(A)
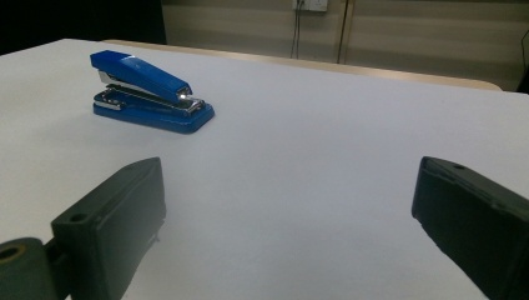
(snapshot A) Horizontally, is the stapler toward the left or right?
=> Left.
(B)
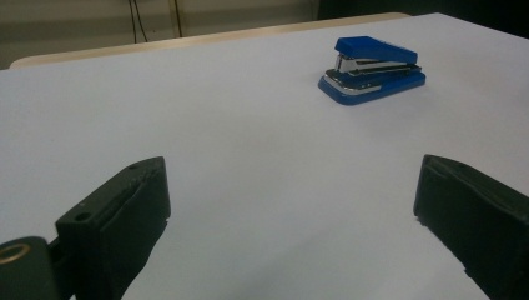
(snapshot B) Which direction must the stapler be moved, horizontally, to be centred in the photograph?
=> Left.
